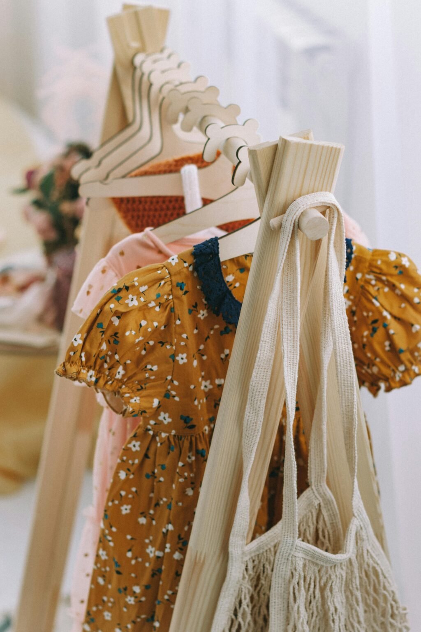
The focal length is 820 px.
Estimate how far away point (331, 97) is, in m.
1.354
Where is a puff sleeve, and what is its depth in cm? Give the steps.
Pixel: (127, 342)
Endpoints: (108, 403), (151, 265)
Size in pixels = √((151 − 108)² + (403 − 265)²) = 145 px
Physical size ≈ 15.9 cm
Depth = focal length × physical size ÷ size in pixels = 820 × 15.9 ÷ 145 = 89.9 cm
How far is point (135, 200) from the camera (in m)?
1.146
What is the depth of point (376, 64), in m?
1.146
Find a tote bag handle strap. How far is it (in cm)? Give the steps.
Pixel: (264, 366)
Endpoints: (228, 569), (301, 197)
Size in pixels = √((301 − 228)² + (569 − 197)²) = 379 px
Physical size ≈ 36.4 cm
Depth = focal length × physical size ÷ size in pixels = 820 × 36.4 ÷ 379 = 78.8 cm
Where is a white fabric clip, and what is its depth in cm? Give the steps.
Pixel: (190, 187)
Endpoints: (188, 164), (193, 210)
Size in pixels = √((193 − 188)² + (210 − 164)²) = 46 px
Physical size ≈ 6.1 cm
Depth = focal length × physical size ÷ size in pixels = 820 × 6.1 ÷ 46 = 108.7 cm
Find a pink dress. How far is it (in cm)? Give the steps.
Pixel: (114, 421)
Endpoints: (73, 630), (158, 238)
Size in pixels = √((158 − 73)² + (630 − 238)²) = 401 px
Physical size ≈ 53.1 cm
Depth = focal length × physical size ÷ size in pixels = 820 × 53.1 ÷ 401 = 108.6 cm
